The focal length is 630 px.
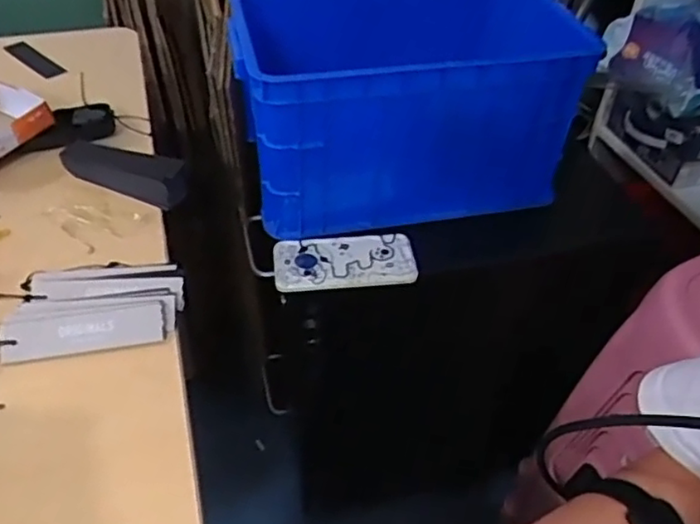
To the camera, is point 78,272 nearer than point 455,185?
Yes

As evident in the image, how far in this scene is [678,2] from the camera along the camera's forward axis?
966 mm

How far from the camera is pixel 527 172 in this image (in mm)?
777

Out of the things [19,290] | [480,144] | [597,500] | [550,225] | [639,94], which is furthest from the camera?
[639,94]

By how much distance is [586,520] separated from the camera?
37.5 cm

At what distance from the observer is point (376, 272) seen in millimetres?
735

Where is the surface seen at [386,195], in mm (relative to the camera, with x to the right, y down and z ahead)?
(46, -82, 778)

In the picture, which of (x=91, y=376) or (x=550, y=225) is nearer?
(x=91, y=376)

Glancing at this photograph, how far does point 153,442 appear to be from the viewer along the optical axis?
1.515 feet

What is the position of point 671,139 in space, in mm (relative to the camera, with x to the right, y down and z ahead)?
(515, -196, 1010)

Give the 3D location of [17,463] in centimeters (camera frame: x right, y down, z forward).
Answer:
(-23.5, 14.2, 44.6)

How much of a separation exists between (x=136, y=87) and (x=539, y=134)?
0.532 m

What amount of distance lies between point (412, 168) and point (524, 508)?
0.618 m

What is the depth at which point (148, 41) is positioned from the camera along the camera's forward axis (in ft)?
3.759

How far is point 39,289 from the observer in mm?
550

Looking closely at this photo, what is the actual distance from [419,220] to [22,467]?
0.522 meters

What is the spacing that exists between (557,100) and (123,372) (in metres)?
0.533

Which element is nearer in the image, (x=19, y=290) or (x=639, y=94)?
(x=19, y=290)

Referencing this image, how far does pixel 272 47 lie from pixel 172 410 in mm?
642

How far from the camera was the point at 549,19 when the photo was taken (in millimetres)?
982

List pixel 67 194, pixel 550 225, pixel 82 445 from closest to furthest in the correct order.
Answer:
pixel 82 445
pixel 67 194
pixel 550 225

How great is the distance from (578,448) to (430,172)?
0.433 m

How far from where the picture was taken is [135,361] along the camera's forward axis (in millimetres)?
510
